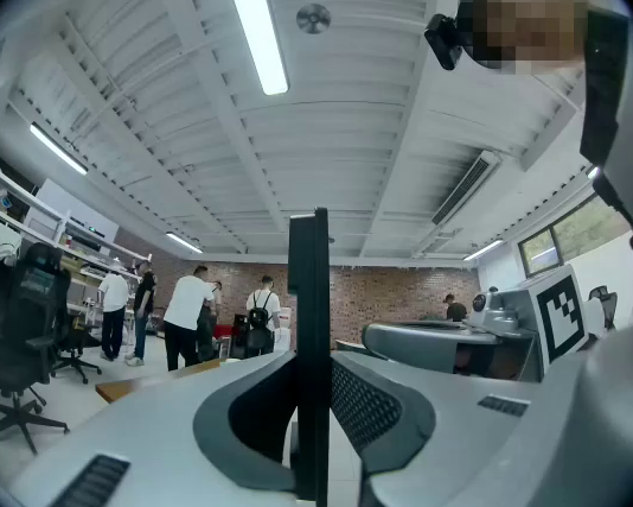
the point at (439, 304)/the point at (400, 153) closer to camera ... the point at (400, 153)
the point at (428, 274) z-depth ... 4.11 m
estimated depth of the point at (270, 103) ... 1.39 m
depth reading for the point at (401, 267) ... 4.25 m
direct distance the point at (401, 267)–the point at (439, 304) ... 1.34 m
distance camera to the point at (372, 257) ... 4.41 m
range to the point at (433, 176) ... 2.08 m
